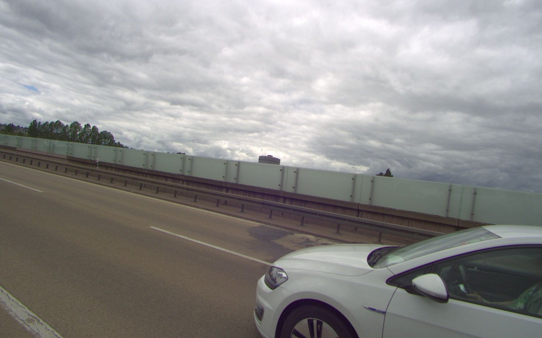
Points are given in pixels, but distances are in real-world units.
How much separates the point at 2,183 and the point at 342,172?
42.1 feet

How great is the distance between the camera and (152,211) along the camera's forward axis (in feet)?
31.5

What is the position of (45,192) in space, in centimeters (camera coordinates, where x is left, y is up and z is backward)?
(790, -80, -1035)

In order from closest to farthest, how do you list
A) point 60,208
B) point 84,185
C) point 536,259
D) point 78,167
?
point 536,259 < point 60,208 < point 84,185 < point 78,167

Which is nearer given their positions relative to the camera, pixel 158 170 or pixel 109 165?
pixel 158 170

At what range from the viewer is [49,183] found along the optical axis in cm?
1331

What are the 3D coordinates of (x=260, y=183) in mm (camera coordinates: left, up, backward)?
(461, -582, -12765)

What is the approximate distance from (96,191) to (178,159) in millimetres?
4037

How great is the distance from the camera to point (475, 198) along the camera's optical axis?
8.64 m

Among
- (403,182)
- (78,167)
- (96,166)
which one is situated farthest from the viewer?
(78,167)

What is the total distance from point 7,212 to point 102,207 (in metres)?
2.55

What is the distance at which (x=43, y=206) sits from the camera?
790 centimetres

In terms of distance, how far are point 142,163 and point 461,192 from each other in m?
15.4

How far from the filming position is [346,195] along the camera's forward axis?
1068 centimetres

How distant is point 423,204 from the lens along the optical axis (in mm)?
9387

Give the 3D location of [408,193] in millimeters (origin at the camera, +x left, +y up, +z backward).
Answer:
(-4502, -787, -9615)

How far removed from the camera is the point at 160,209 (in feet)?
33.7

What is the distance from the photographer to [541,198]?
25.9 ft

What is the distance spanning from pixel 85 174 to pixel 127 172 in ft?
15.2

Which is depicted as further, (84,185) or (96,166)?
(96,166)

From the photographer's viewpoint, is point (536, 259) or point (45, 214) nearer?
point (536, 259)

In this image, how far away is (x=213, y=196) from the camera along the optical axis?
12.2 metres

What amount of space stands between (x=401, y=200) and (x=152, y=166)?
1295 cm
